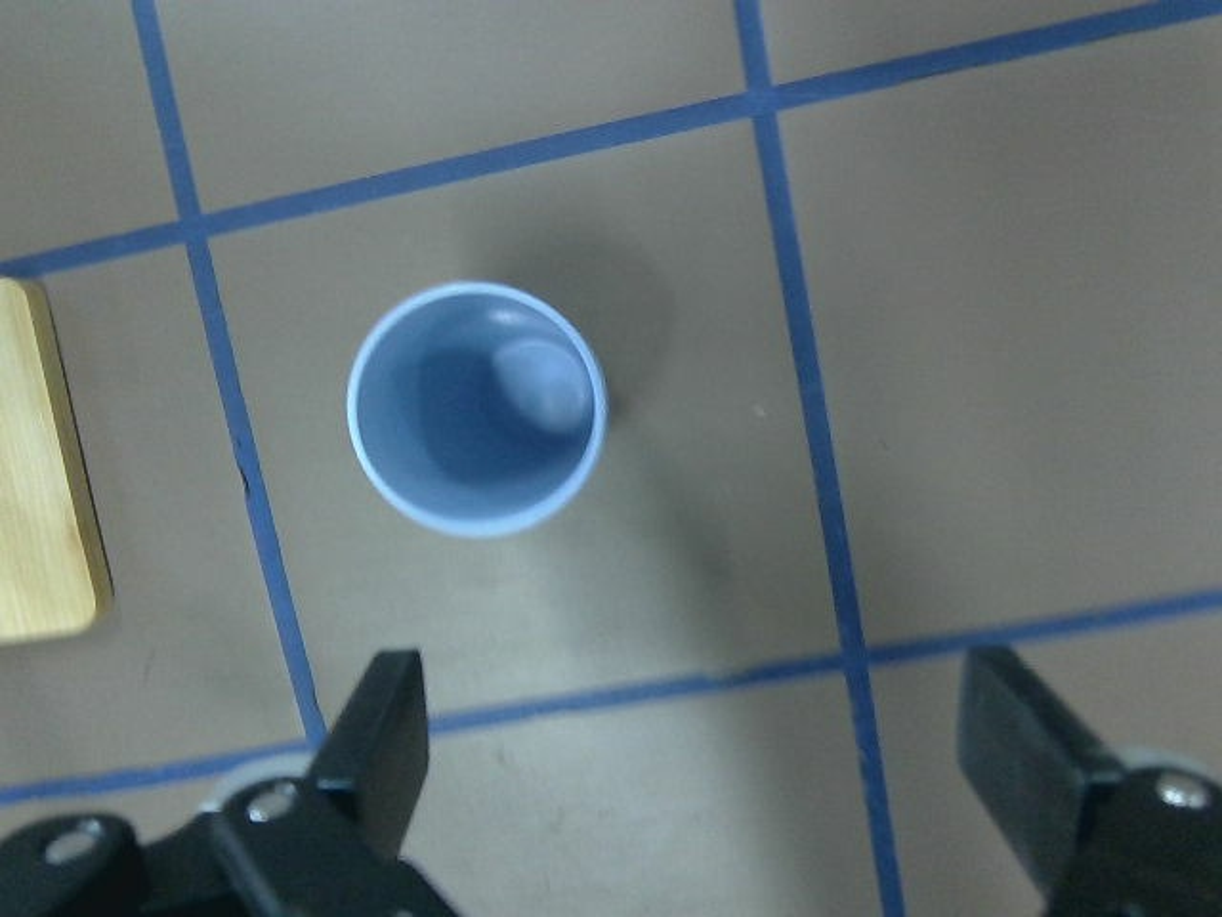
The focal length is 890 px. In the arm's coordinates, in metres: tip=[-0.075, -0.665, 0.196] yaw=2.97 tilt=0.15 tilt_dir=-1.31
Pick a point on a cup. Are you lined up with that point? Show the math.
Cup: at (478, 390)
Spot straight below the gripper: (698, 510)
Error right in the image ≈ -0.092 m
Error up in the image ≈ 0.051 m
Image right, in the arm's axes = (cos(yaw), sin(yaw)) = (cos(2.97), sin(2.97)) = (-0.985, 0.171)
Image up, in the arm's axes = (-sin(yaw), cos(yaw)) = (-0.171, -0.985)
Move = error right * image right + error up * image up = -0.092 * (-0.985, 0.171) + 0.051 * (-0.171, -0.985) = (0.082, -0.066) m
Target = tip + move = (-0.075, -0.665) + (0.082, -0.066) = (0.007, -0.731) m
Length of the move = sqrt(0.082^2 + (-0.066)^2) = 0.105 m
Lined up (within 0.02 m)? 0.105 >= 0.02, so no
